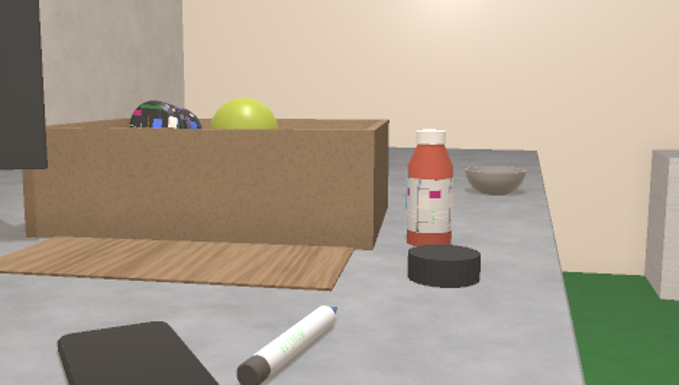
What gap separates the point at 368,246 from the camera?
69.2 cm

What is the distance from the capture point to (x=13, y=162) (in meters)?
0.677

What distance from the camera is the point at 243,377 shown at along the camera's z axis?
36.8 cm

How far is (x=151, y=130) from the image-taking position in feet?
2.308

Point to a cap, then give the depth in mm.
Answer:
(443, 265), 561 mm

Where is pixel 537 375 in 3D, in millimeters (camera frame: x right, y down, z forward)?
(111, 103, 394)

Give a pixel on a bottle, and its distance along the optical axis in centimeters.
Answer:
(429, 191), 69.8 centimeters

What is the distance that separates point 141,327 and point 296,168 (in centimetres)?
28.8

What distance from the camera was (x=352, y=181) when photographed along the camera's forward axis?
68.5cm

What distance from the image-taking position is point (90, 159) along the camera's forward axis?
71.7 centimetres

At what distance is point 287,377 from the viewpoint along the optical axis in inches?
15.19

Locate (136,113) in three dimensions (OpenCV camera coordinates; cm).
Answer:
(-24.4, -9.4, 81.3)

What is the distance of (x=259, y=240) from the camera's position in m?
0.706
